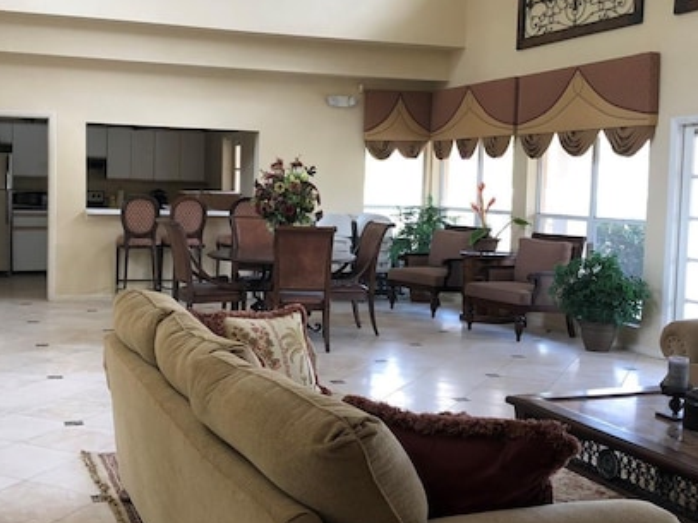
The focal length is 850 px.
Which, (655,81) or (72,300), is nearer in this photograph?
(655,81)

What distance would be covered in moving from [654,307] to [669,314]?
139 millimetres

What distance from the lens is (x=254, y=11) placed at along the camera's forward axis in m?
8.42

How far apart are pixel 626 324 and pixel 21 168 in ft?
26.1

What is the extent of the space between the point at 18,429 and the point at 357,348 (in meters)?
3.12

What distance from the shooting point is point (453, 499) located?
1.84 metres

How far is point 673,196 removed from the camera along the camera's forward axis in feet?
22.6

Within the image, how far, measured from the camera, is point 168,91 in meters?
9.17

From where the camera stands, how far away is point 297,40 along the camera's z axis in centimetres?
906

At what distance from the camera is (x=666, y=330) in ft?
16.0

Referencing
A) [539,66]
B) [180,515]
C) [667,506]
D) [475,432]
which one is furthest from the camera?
[539,66]

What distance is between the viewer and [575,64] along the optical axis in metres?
7.73

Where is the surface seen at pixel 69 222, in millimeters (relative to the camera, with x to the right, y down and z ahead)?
(-3023, -426, 9016)

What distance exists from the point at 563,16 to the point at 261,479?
692 cm

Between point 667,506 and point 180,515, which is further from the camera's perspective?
point 667,506

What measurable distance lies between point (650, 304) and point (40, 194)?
805 cm

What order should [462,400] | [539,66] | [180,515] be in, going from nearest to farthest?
[180,515] → [462,400] → [539,66]

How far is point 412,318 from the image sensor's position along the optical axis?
859cm

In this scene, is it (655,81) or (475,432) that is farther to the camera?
(655,81)

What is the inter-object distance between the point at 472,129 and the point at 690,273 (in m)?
3.03

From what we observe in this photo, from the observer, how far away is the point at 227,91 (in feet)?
30.9

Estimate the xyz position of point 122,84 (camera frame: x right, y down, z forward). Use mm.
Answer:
(-2440, -1904, 8992)

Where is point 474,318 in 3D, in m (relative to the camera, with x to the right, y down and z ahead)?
(1.17, 0.53, 8.10)
